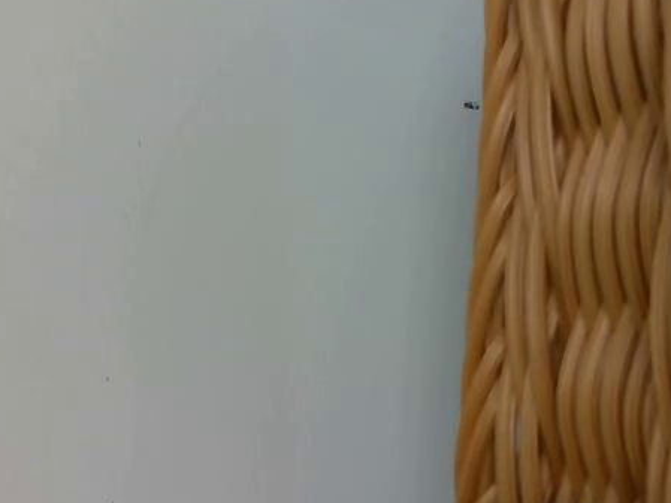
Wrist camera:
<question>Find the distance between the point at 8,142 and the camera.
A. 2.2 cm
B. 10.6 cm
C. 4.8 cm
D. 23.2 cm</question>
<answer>D</answer>
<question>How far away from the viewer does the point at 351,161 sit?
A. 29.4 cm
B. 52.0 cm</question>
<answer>A</answer>
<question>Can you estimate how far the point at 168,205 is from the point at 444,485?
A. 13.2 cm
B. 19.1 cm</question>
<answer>A</answer>
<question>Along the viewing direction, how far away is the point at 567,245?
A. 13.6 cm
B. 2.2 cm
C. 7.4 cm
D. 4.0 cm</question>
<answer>A</answer>
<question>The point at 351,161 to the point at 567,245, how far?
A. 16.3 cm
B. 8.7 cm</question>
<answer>A</answer>
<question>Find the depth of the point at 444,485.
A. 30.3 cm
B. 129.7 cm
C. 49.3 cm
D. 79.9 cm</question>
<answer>A</answer>
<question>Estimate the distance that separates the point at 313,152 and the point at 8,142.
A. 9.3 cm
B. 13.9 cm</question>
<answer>A</answer>
